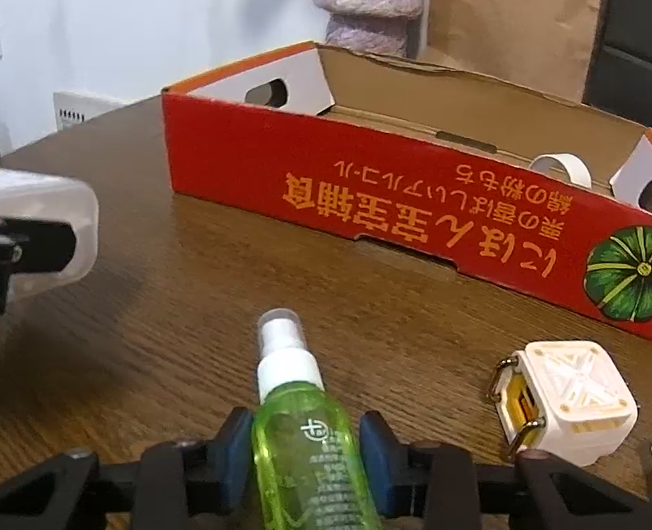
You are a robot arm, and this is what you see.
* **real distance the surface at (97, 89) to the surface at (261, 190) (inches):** 37.9
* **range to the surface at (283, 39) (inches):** 28.8
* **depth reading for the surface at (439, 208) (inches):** 9.9
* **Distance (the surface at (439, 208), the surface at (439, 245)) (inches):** 0.9
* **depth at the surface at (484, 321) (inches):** 9.4
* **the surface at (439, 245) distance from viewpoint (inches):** 10.4
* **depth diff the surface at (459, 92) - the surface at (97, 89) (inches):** -23.7
